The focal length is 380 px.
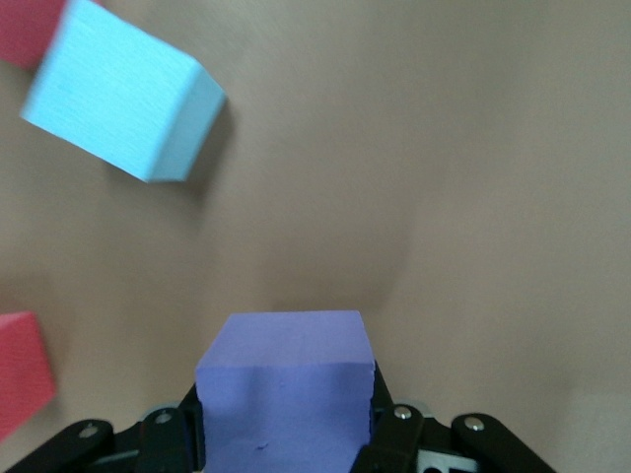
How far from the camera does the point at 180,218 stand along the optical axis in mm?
236

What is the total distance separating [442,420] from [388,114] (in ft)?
0.70

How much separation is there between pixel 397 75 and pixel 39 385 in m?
0.29

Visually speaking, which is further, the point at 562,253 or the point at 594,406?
the point at 594,406

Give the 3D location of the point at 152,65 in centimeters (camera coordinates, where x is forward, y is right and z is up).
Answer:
(16.7, -7.3, 7.6)

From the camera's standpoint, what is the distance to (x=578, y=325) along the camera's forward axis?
0.26 metres

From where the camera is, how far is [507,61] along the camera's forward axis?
9.02 inches

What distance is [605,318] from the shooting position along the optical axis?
10.25 inches

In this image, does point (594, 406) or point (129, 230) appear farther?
point (594, 406)

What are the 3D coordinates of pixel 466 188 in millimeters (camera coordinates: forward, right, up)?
(241, 94, 31)

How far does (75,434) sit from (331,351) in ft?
0.26

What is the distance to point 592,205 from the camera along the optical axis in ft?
0.81

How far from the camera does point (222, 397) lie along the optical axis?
0.12 m

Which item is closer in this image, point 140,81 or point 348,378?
point 348,378

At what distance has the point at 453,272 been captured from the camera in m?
0.25

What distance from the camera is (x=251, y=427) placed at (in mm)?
125

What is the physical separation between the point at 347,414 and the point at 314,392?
1.3 centimetres
